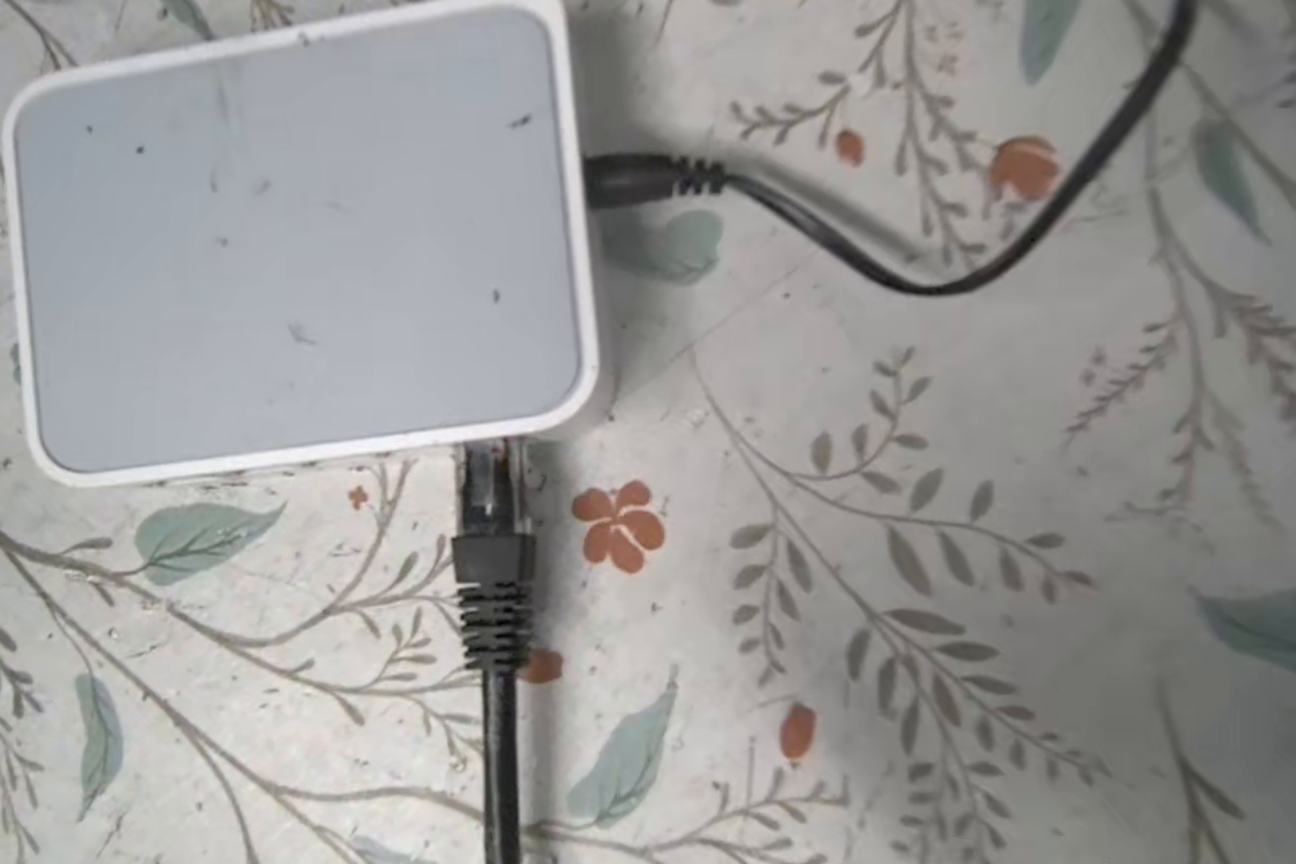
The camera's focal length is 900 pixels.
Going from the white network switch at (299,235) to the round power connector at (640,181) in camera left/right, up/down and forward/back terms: 5.9 cm right, 0.8 cm up and 0.1 cm back.
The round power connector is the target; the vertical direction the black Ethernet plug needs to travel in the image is up.
